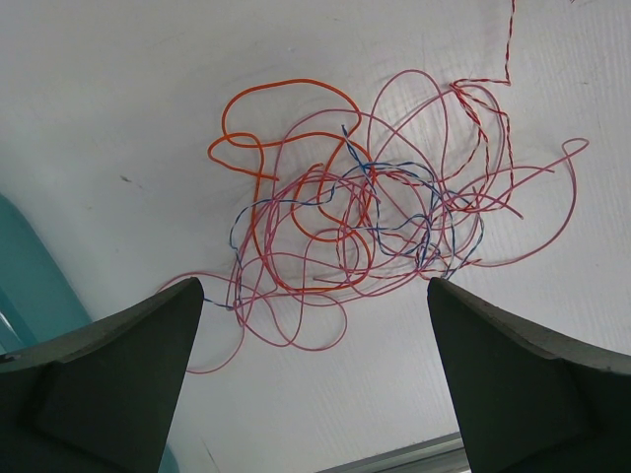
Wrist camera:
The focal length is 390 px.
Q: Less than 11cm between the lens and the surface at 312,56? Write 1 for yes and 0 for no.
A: 0
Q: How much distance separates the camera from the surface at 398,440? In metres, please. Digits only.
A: 0.312
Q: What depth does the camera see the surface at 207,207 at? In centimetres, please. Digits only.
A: 25.8
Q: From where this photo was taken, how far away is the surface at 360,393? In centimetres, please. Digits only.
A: 29.9
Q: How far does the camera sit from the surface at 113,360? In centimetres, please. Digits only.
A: 8.9
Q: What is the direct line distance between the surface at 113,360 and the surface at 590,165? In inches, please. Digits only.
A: 11.1
